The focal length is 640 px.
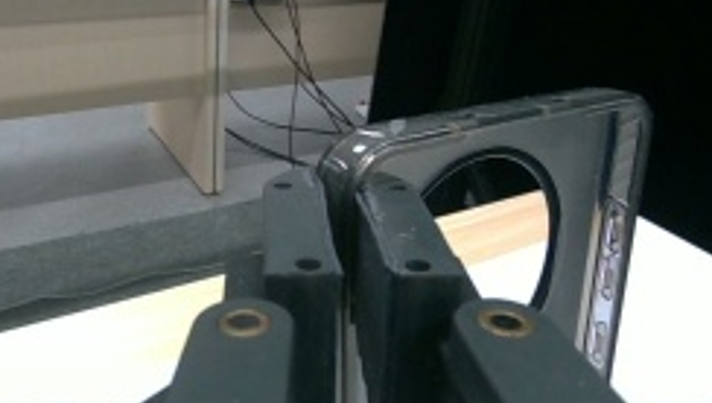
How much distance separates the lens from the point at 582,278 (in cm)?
18.0

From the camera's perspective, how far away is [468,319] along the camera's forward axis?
0.248 feet

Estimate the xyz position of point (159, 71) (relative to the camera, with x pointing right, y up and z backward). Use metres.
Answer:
(-0.525, 0.346, -1.628)

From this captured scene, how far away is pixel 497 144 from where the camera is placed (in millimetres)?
139

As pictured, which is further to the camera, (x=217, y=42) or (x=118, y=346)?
(x=217, y=42)

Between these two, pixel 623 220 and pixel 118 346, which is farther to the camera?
pixel 118 346

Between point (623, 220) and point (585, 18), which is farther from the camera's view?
point (585, 18)

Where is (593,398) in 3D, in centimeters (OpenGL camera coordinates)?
(2.2, -1.8, -6.3)

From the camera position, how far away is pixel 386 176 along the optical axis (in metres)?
0.12

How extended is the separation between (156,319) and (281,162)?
65.46 inches

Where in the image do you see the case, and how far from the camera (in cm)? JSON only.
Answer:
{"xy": [599, 208], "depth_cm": 17.4}

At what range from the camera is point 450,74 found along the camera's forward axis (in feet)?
5.14

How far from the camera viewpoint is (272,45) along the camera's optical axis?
1.74 metres

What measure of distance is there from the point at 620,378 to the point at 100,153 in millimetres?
1933

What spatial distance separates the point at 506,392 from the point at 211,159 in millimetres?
1840

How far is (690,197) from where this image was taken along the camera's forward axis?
1189 millimetres

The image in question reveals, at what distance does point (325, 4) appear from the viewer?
176.5 cm

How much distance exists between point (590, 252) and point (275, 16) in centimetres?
161.2
